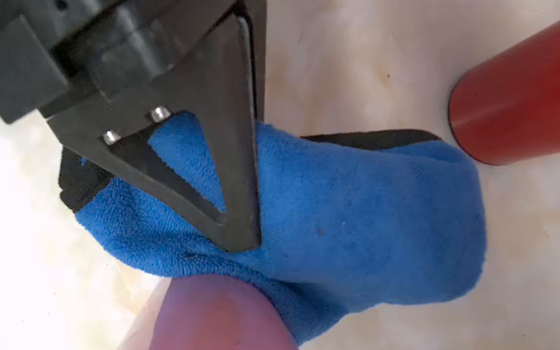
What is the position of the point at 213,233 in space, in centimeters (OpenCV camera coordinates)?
(-2.5, 1.9, 13.5)

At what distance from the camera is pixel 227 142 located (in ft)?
0.386

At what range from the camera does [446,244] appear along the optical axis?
153 mm

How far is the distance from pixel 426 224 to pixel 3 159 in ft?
0.801

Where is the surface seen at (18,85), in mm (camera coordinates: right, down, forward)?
(-64, -21, 86)

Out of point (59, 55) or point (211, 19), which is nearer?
point (59, 55)

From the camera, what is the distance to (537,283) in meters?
0.323

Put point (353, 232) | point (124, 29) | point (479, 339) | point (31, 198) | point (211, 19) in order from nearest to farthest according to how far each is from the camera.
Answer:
point (124, 29), point (211, 19), point (353, 232), point (31, 198), point (479, 339)

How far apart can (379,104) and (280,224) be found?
202 millimetres

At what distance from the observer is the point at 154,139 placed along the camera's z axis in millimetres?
132

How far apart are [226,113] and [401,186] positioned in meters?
0.070

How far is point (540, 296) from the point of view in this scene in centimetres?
32.1

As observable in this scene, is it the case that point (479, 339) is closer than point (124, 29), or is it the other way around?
point (124, 29)

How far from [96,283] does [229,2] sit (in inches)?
7.32

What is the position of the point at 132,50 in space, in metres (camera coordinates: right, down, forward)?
(-0.035, -0.027, 0.087)

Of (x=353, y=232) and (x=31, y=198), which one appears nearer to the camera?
(x=353, y=232)

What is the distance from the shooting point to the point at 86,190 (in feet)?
0.469

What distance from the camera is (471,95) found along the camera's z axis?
0.997 ft

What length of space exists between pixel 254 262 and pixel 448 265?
0.070 m

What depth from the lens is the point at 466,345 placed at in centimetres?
29.4

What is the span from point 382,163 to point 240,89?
0.062m

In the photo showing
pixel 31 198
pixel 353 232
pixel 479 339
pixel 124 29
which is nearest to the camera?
pixel 124 29

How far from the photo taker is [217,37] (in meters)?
0.106
